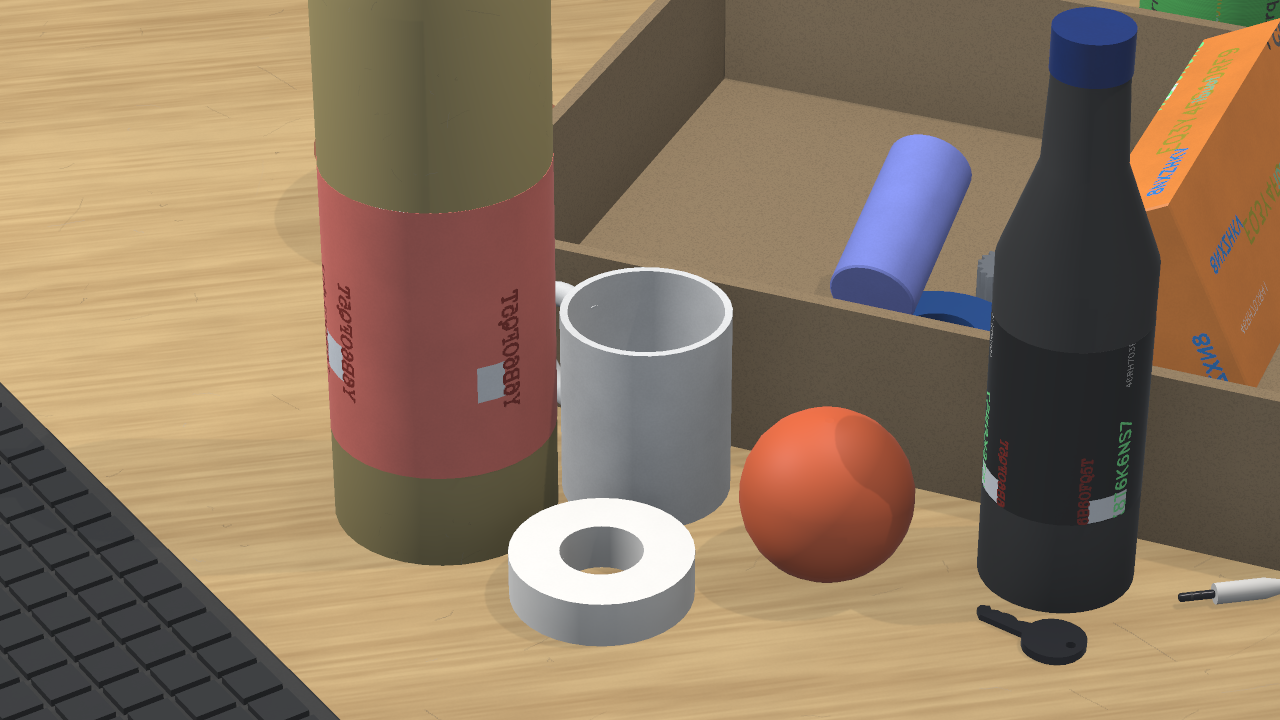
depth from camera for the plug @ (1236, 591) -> The range from the camera to the plug @ (1236, 591) is 1.37 m.
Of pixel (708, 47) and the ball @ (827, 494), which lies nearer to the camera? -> Of pixel (708, 47) and the ball @ (827, 494), the shallower in depth is the ball @ (827, 494).
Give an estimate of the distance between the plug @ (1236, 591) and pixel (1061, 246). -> A straight line from the plug @ (1236, 591) to pixel (1061, 246) would be 0.17 m long.
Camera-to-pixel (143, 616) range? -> The range from the camera to pixel (143, 616) is 1.34 m.
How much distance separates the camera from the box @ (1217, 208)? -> The box @ (1217, 208) is at a depth of 1.47 m.
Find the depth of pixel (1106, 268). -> Looking through the camera, pixel (1106, 268) is about 1.29 m away.
